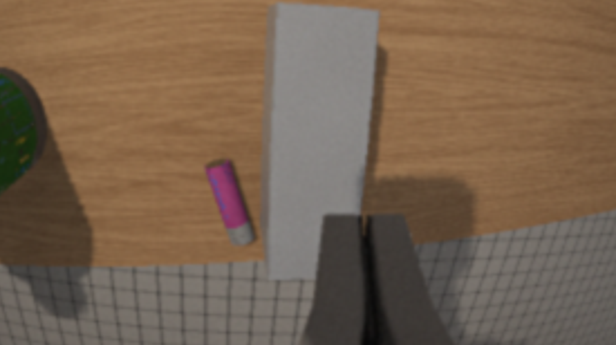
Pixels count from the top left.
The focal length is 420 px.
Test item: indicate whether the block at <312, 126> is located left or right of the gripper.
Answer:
left
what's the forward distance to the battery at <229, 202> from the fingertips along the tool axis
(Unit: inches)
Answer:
3.9in
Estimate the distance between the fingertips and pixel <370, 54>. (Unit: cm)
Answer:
9.2cm
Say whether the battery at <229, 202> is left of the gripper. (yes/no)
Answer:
yes
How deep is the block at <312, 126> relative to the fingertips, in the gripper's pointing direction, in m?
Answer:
0.077m
